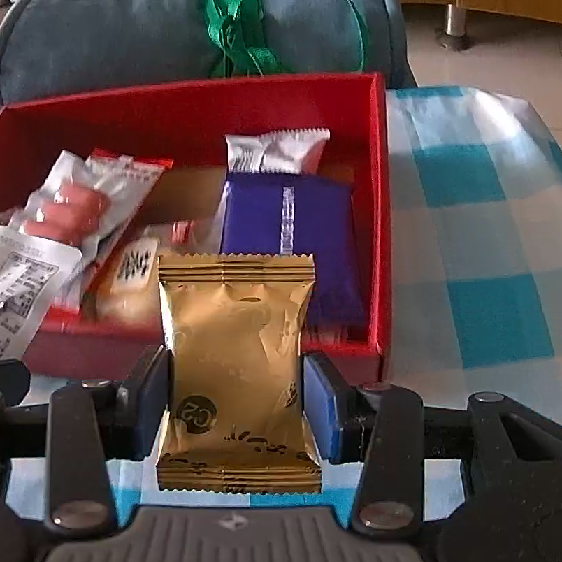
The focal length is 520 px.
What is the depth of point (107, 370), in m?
0.255
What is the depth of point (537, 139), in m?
0.322
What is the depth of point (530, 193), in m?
0.301
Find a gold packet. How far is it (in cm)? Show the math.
Pixel: (235, 369)
Edge pixels: (239, 255), (239, 492)
Size in pixels = 492 − 255 = 237 px
Actual size ≈ 6.6 cm
Depth = focal length × actual size ÷ size in pixels = 520 × 6.6 ÷ 237 = 14.5 cm
